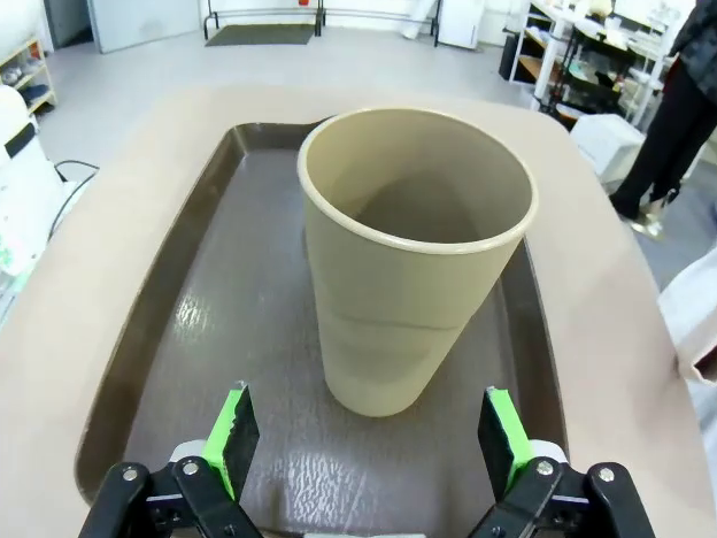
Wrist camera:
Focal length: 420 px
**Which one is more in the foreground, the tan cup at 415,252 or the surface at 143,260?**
The tan cup at 415,252 is closer to the camera.

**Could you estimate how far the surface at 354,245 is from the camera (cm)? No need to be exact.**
Maybe 13 cm.

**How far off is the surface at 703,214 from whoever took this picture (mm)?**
The camera is 1991 mm from the surface at 703,214.

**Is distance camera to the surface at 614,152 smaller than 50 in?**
No.

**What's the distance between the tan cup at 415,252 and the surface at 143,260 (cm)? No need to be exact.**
I'd say 29 cm.

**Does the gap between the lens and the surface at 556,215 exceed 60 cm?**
No.

